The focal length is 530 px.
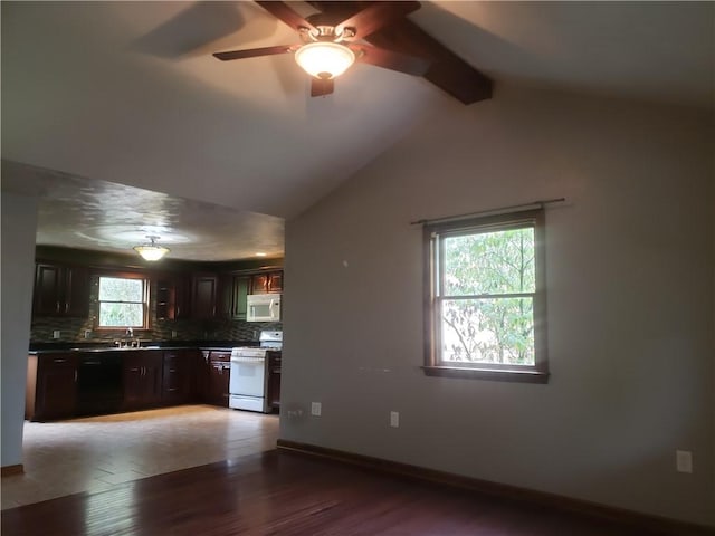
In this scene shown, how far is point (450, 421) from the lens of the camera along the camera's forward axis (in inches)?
155

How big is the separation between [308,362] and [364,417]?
2.60 feet

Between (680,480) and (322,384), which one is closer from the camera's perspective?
(680,480)

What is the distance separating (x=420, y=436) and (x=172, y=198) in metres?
2.73

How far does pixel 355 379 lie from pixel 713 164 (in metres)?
2.98

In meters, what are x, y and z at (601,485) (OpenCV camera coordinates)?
(1.49, 1.33, 3.26)

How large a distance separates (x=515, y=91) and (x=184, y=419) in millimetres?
5360

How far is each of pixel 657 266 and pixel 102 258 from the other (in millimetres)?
7170

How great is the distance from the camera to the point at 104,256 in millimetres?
7777

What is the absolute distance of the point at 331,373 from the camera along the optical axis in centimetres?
475

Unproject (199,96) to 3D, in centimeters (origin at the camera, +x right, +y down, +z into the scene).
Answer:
(-97, -106, 328)

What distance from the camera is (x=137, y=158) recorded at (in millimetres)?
3674

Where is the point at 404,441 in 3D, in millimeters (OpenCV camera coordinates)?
(373, 1365, 4188)

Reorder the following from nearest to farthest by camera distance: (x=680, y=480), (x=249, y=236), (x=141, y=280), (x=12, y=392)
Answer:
(x=680, y=480), (x=12, y=392), (x=249, y=236), (x=141, y=280)

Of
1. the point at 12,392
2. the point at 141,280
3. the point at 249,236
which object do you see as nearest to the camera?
the point at 12,392

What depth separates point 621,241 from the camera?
3.30 m

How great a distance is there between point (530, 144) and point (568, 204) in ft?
1.75

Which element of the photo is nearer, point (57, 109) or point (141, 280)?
point (57, 109)

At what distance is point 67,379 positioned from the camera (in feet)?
21.9

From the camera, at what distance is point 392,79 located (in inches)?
144

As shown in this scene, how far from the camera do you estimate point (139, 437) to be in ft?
18.1

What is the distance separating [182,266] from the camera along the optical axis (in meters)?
8.66
